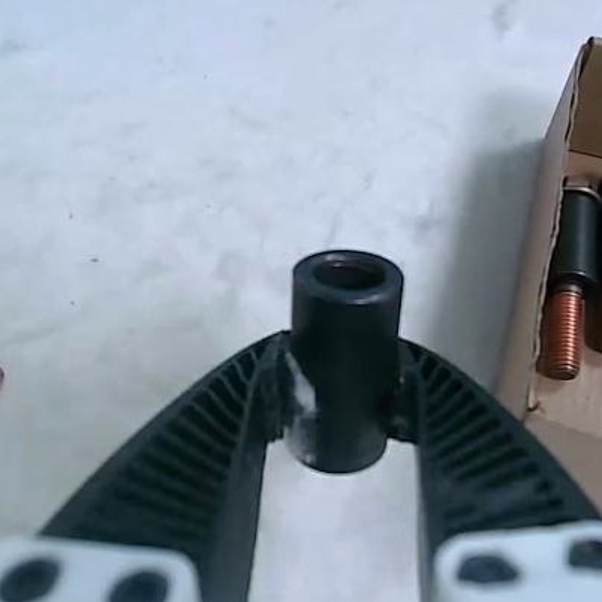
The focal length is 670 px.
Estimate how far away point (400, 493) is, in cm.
18.9
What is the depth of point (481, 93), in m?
0.289
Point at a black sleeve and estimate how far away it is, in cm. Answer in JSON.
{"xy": [346, 304], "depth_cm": 11.5}
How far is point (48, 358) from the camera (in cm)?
20.6
